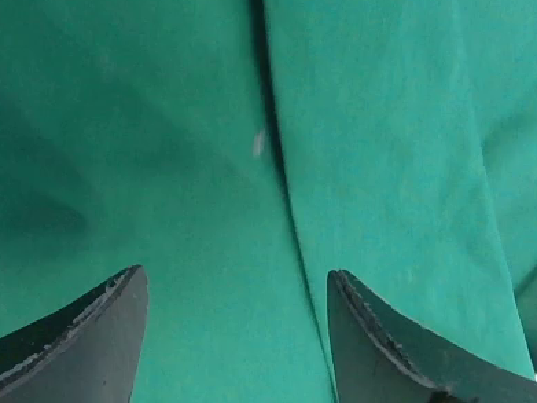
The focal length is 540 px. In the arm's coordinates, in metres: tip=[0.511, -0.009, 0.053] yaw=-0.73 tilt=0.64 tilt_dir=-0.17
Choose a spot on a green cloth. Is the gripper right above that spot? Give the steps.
Green cloth: pixel (69, 69)
Spot straight below the gripper: (189, 225)
Offset right in the image: about -0.028 m
Offset up in the image: about 0.055 m
Image right, in the arm's axes = (cos(yaw), sin(yaw)) = (cos(-0.73), sin(-0.73)) = (0.745, -0.667)
Image up, in the arm's axes = (-sin(yaw), cos(yaw)) = (0.667, 0.745)
Move = offset right * image right + offset up * image up = -0.028 * (0.745, -0.667) + 0.055 * (0.667, 0.745) = (0.016, 0.060) m
Target = tip + move = (0.511, -0.009) + (0.016, 0.060) = (0.527, 0.051) m
Distance to move = sqrt(0.016^2 + 0.060^2) = 0.062 m
Lined up (within 0.02 m)? 0.062 >= 0.02, so no
